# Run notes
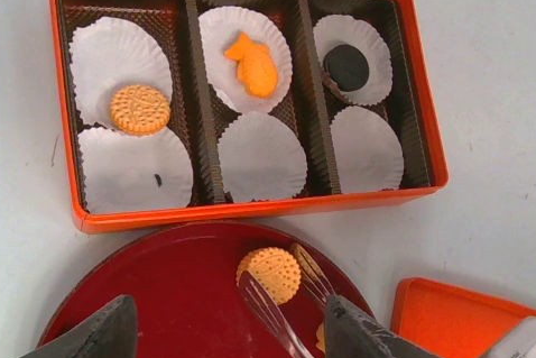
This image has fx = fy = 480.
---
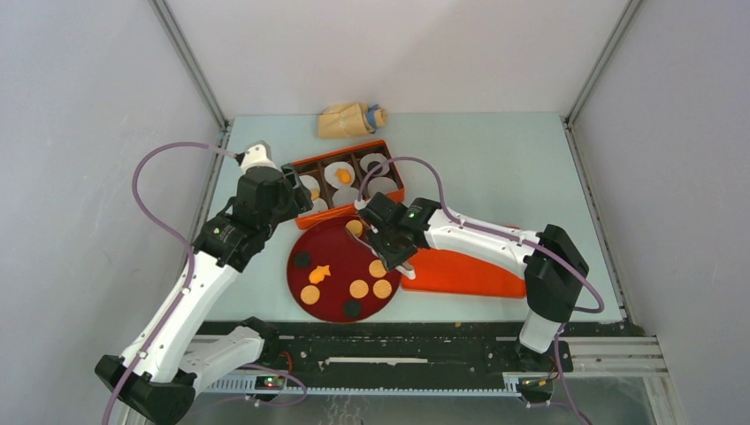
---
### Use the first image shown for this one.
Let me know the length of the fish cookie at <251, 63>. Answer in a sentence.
In the real world, the longest dimension of the fish cookie at <251, 63> is about 0.063 metres.

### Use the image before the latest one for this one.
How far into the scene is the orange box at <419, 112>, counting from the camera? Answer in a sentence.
The camera's distance to the orange box at <419, 112> comes out to 0.444 metres.

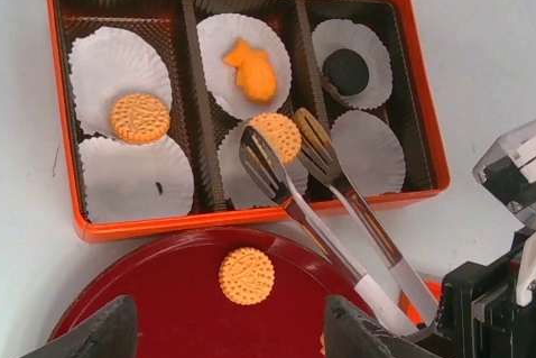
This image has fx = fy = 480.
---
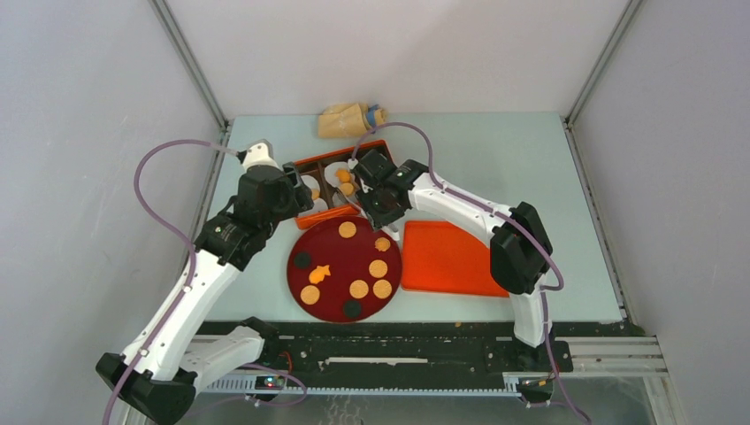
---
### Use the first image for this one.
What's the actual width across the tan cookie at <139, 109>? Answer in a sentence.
In reality, the tan cookie at <139, 109> is 0.049 metres wide.

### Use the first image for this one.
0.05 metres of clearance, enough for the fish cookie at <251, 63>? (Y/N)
Y

